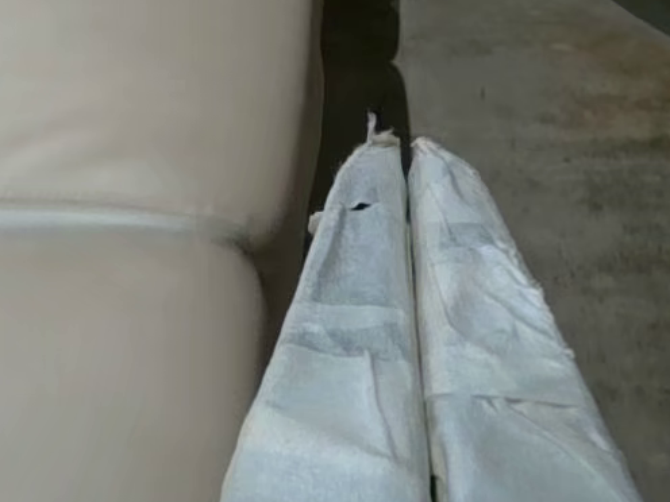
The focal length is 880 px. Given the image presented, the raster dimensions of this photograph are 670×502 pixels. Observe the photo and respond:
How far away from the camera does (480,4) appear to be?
4.515ft

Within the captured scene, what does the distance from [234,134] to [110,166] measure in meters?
0.072

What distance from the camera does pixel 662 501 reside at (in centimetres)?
81.5

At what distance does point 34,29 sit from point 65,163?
0.135 metres

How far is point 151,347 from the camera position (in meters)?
0.384

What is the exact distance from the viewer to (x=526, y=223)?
1037 mm

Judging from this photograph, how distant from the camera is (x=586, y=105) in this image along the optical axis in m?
1.175

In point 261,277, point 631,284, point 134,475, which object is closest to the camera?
point 134,475

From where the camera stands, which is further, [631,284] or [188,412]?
[631,284]

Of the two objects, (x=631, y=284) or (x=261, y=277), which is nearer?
(x=261, y=277)

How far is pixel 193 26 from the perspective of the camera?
559mm

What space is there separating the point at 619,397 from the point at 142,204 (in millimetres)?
602

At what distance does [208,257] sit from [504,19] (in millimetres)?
1031

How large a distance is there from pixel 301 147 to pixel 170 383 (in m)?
0.197

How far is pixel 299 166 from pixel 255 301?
112mm

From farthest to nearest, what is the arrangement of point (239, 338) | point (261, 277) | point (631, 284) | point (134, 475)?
1. point (631, 284)
2. point (261, 277)
3. point (239, 338)
4. point (134, 475)

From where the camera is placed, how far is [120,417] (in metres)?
0.359

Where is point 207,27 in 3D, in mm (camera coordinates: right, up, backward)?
(-83, 144, -557)

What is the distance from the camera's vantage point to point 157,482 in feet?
1.116

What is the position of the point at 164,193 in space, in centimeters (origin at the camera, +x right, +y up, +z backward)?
(-9.0, 3.0, -45.5)

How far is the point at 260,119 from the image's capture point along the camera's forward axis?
19.95 inches

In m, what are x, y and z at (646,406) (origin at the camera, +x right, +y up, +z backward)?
(0.305, -0.153, -0.877)
